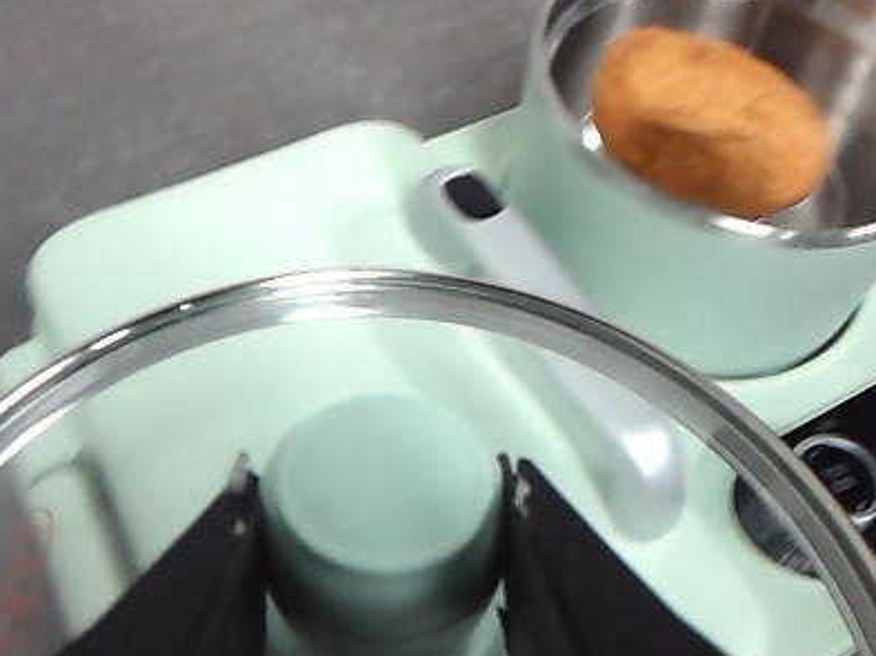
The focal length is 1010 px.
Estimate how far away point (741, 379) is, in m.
0.391
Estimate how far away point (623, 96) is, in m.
0.380
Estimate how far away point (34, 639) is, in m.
0.165
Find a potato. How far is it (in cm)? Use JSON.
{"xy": [705, 123], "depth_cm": 36.9}
